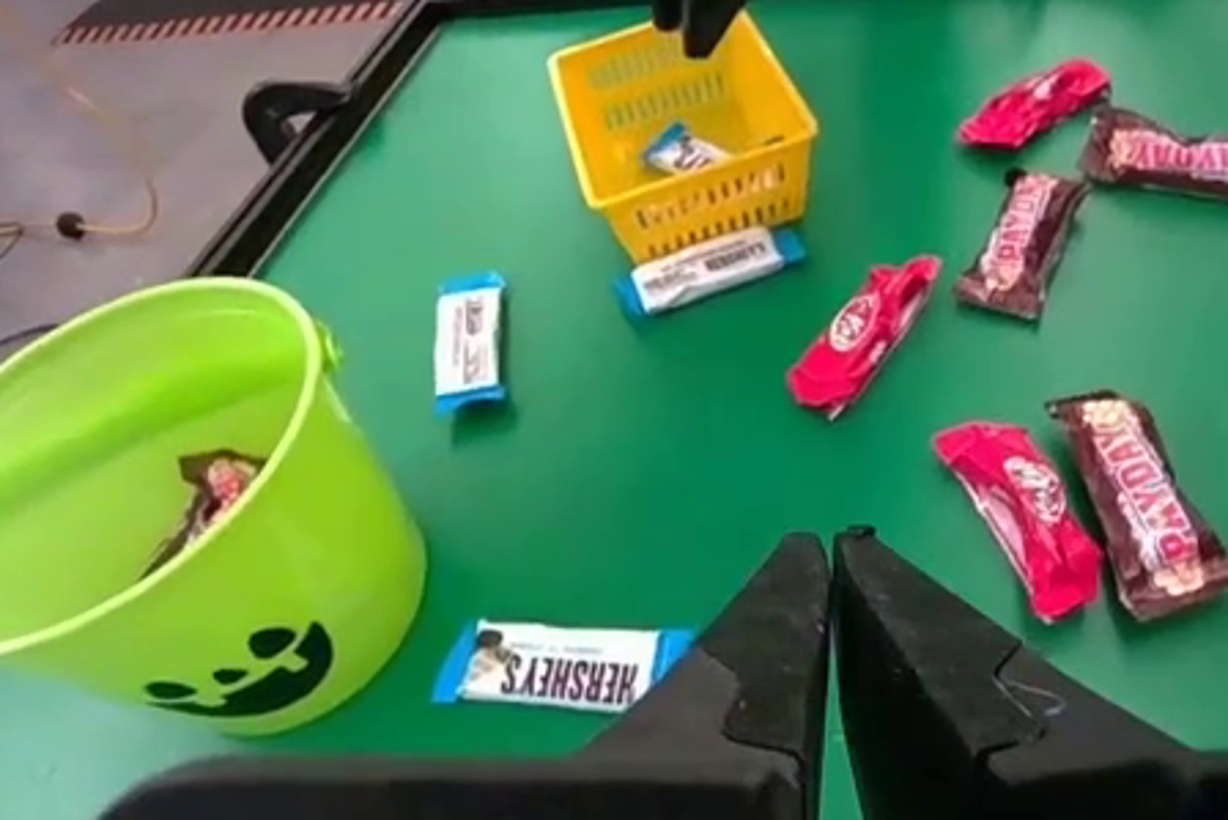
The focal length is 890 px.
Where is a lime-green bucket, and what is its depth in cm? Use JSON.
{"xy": [37, 497], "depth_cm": 32.2}
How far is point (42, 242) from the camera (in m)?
2.35
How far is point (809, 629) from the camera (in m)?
0.08
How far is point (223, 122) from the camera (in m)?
2.57
